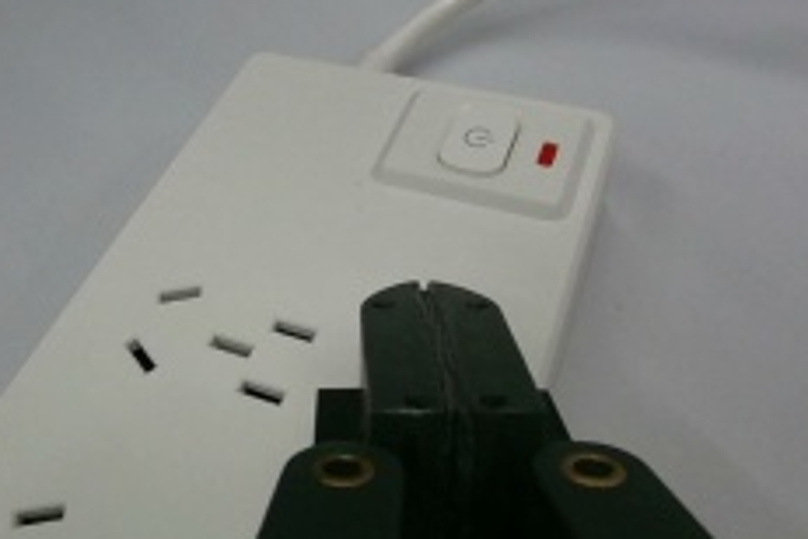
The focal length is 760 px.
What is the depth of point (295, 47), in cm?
21.7
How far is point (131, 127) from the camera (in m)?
0.20
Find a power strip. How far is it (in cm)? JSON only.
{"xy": [358, 183], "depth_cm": 14.9}
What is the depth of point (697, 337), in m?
0.15
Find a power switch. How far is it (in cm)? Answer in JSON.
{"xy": [487, 124], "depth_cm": 15.2}
